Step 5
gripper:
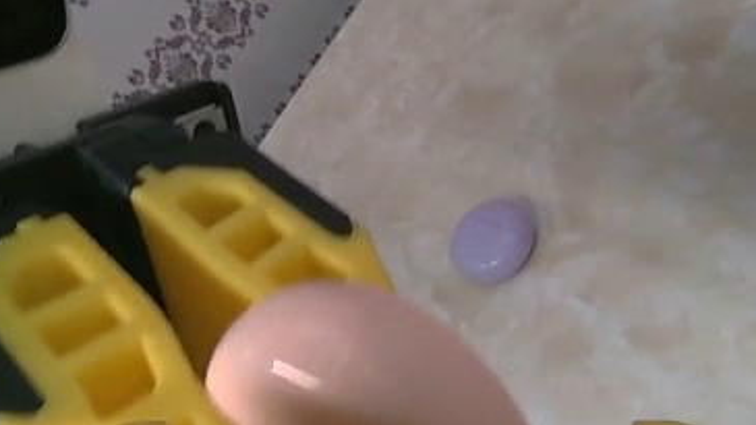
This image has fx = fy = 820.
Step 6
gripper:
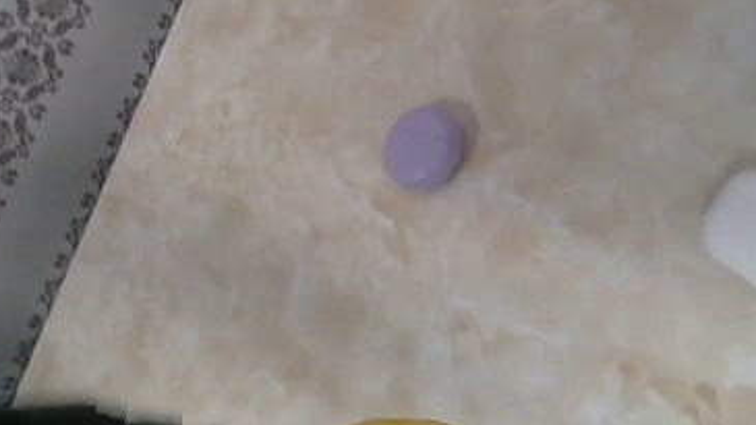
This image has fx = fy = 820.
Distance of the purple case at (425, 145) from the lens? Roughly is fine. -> 47 cm
